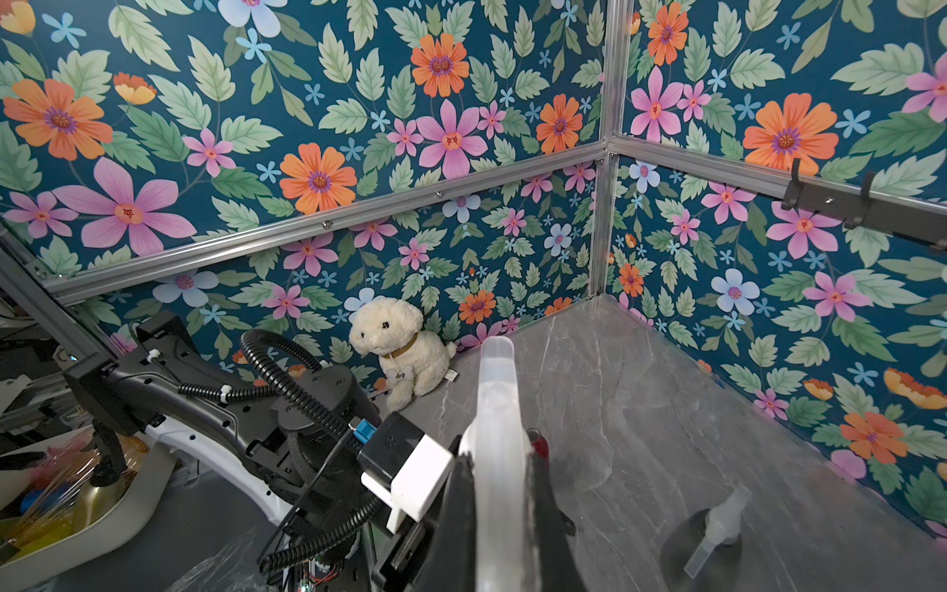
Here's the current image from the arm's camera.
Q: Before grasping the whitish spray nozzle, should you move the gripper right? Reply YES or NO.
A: YES.
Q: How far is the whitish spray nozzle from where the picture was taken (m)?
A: 0.351 metres.
